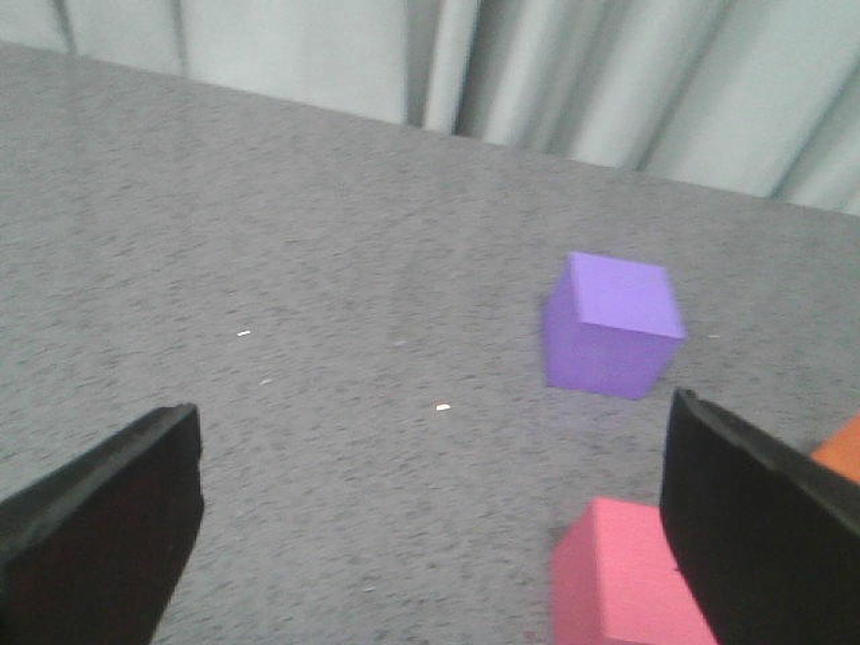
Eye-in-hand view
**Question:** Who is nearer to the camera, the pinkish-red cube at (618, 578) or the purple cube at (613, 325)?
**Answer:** pinkish-red cube

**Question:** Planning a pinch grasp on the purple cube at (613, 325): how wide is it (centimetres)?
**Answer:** 8.9

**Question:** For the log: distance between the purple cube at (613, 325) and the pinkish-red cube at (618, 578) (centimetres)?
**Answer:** 14.2

